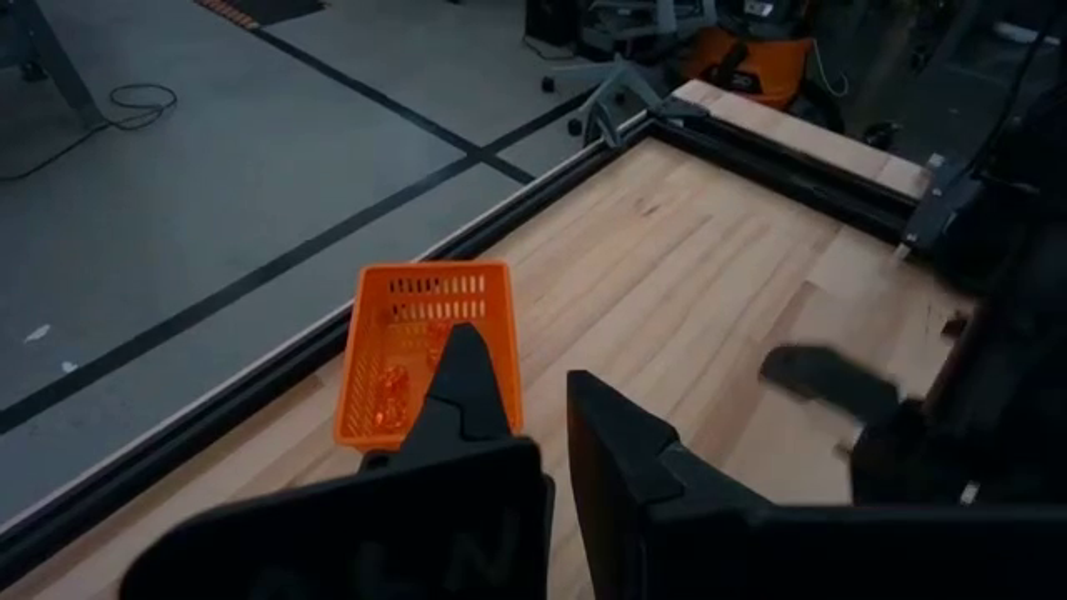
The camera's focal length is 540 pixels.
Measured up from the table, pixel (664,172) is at 0.0 cm.
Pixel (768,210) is 0.0 cm above the table.
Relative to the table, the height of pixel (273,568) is 30.4 cm.
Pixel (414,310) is 1.7 cm above the table.
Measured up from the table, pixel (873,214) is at 1.5 cm.
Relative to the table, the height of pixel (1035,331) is 20.3 cm.
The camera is 35.2 cm above the table.
